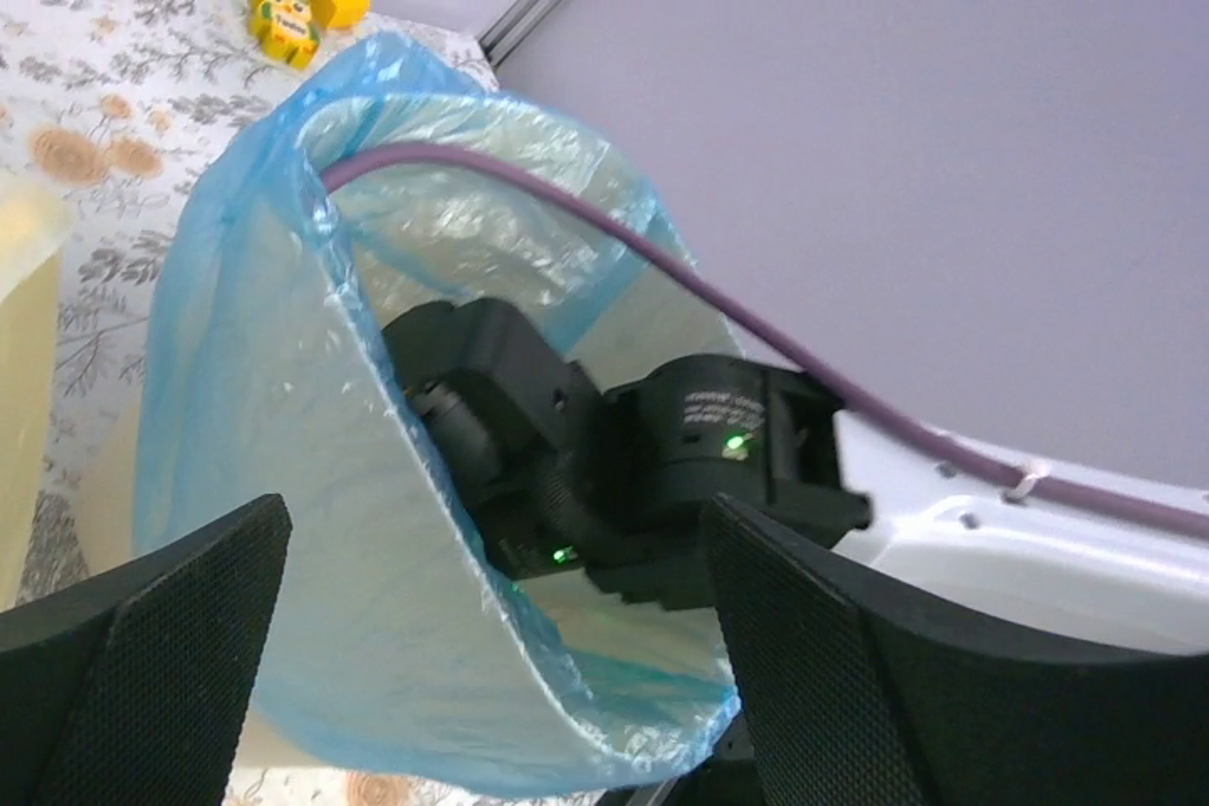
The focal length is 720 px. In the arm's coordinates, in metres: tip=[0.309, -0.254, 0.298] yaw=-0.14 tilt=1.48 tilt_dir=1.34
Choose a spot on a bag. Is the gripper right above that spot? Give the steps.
Bag: pixel (460, 679)
Where the gripper would land: (91, 703)
Error right in the picture ≈ 0.033 m
Error up in the picture ≈ -0.022 m (as if seen from straight overhead; perspective puts the point's pixel above the landing spot)
Picture right, in the arm's axes = (cos(yaw), sin(yaw)) = (cos(-0.14), sin(-0.14)) = (0.990, -0.140)
Picture up, in the arm's axes = (-sin(yaw), cos(yaw)) = (0.140, 0.990)
Move = error right × picture right + error up × picture up = 0.033 × (0.990, -0.140) + (-0.022) × (0.140, 0.990) = (0.030, -0.026) m
Target = tip + move = (0.309, -0.254) + (0.030, -0.026) = (0.339, -0.280) m
Length of the move = √(0.030² + (-0.026)²) = 0.040 m
Lined up (within 0.02 m)? 0.040 ≥ 0.02, so no
